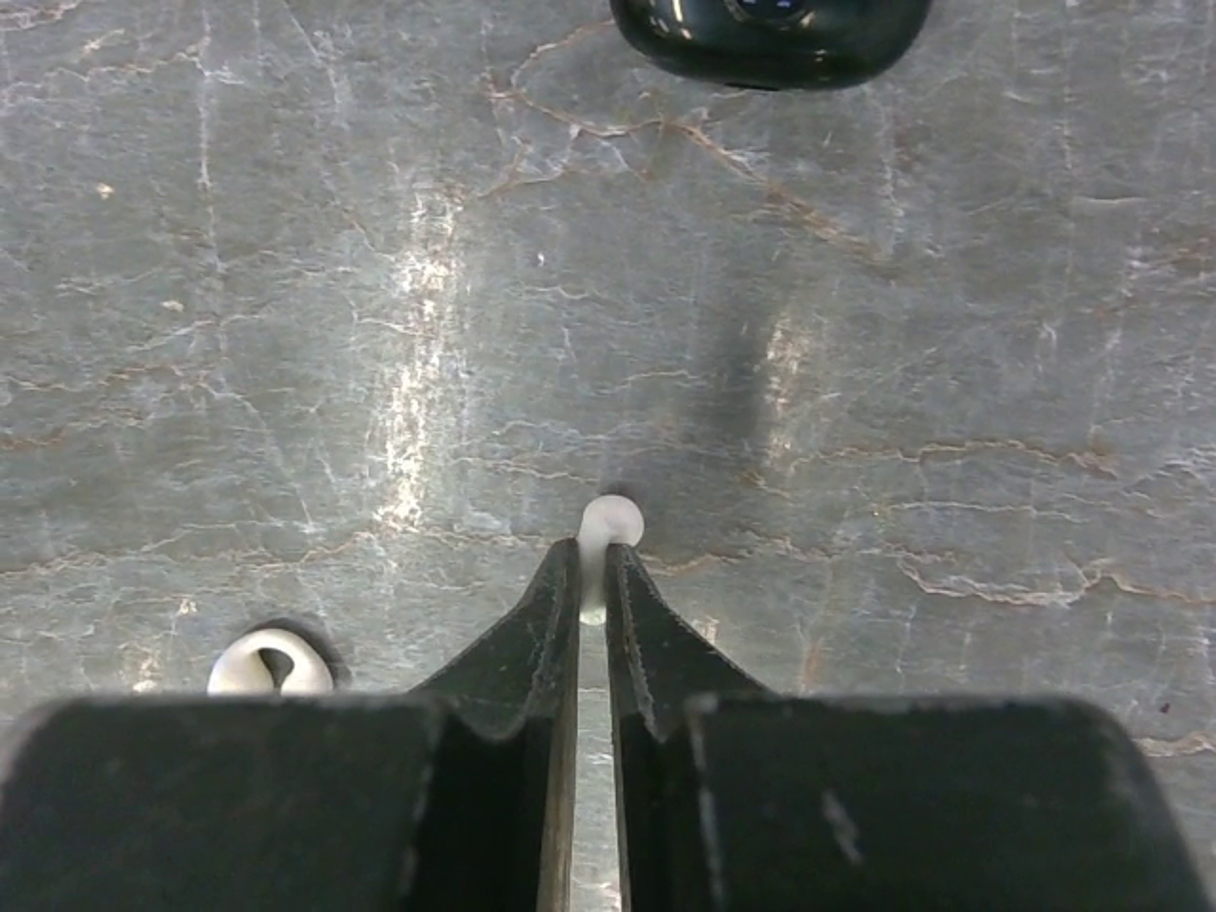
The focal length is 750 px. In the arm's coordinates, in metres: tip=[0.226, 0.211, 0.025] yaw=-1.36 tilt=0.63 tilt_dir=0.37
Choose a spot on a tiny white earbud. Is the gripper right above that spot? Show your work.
Tiny white earbud: at (608, 527)
Spot straight below the gripper: (599, 547)
Gap right in the image ≈ 0.002 m
Gap up in the image ≈ 0.004 m
Image right, in the arm's axes = (cos(yaw), sin(yaw)) = (cos(-1.36), sin(-1.36)) = (0.209, -0.978)
Image up, in the arm's axes = (-sin(yaw), cos(yaw)) = (0.978, 0.209)
Move = gap right × image right + gap up × image up = 0.002 × (0.209, -0.978) + 0.004 × (0.978, 0.209) = (0.004, -0.001) m
New position = tip + move = (0.226, 0.211) + (0.004, -0.001) = (0.230, 0.210) m
Distance to move = √(0.004² + (-0.001)²) = 0.004 m
Lined up (within 0.02 m)? 0.004 < 0.02, so yes
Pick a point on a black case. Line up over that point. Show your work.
Black case: at (770, 29)
Spot straight below the gripper: (599, 547)
Gap right in the image ≈ 0.030 m
Gap up in the image ≈ 0.094 m
Image right, in the arm's axes = (cos(yaw), sin(yaw)) = (cos(-1.36), sin(-1.36)) = (0.209, -0.978)
Image up, in the arm's axes = (-sin(yaw), cos(yaw)) = (0.978, 0.209)
Move = gap right × image right + gap up × image up = 0.030 × (0.209, -0.978) + 0.094 × (0.978, 0.209) = (0.098, -0.010) m
New position = tip + move = (0.226, 0.211) + (0.098, -0.010) = (0.324, 0.201) m
Distance to move = √(0.098² + (-0.010)²) = 0.099 m
Lined up already (within 0.02 m)? 0.099 ≥ 0.02, so no
